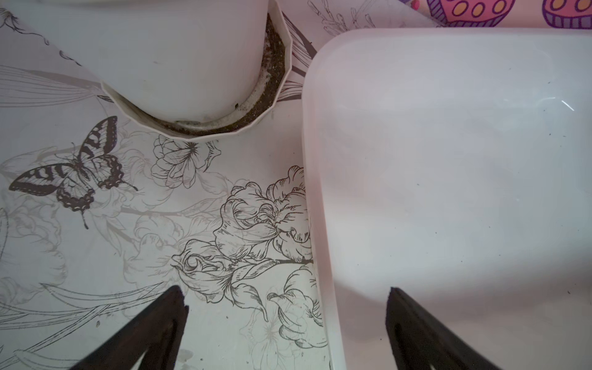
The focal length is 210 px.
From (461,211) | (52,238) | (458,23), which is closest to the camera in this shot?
(52,238)

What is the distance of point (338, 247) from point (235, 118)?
144 mm

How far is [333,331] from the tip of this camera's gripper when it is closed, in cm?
3.9

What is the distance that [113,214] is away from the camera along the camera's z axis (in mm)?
168

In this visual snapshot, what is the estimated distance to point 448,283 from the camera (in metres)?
0.194

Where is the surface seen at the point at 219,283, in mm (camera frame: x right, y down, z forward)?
(-55, 79, 171)

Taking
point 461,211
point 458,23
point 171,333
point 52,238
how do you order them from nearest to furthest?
point 171,333 → point 52,238 → point 461,211 → point 458,23

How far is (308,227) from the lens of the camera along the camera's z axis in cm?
18.5

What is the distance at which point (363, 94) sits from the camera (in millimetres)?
188

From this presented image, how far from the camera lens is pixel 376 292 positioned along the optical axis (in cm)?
18.5

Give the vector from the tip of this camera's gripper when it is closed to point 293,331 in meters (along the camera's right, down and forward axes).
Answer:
(0.006, 0.067, 0.078)

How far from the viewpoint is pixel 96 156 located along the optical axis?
0.566 feet

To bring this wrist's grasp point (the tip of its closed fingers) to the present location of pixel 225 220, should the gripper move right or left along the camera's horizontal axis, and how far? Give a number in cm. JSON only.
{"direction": "left", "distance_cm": 5.2}

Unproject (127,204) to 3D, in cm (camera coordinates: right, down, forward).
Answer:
(-13.0, 1.8, 17.1)

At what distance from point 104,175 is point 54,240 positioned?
0.058 metres

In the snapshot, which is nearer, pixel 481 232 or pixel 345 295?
pixel 345 295

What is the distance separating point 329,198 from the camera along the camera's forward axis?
0.188 metres

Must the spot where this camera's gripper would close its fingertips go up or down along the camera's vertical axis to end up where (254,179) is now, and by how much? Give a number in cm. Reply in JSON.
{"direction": "up", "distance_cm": 5.2}

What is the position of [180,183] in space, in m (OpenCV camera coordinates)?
(-0.091, 0.002, 0.178)

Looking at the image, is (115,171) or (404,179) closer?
(115,171)

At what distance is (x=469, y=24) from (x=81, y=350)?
482 millimetres

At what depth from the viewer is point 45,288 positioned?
0.510ft

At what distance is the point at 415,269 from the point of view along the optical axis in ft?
0.628

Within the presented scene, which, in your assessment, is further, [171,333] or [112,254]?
[112,254]

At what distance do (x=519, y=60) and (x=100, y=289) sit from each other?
0.384 m

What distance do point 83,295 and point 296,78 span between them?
0.247 meters

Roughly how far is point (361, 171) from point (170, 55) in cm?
16.5
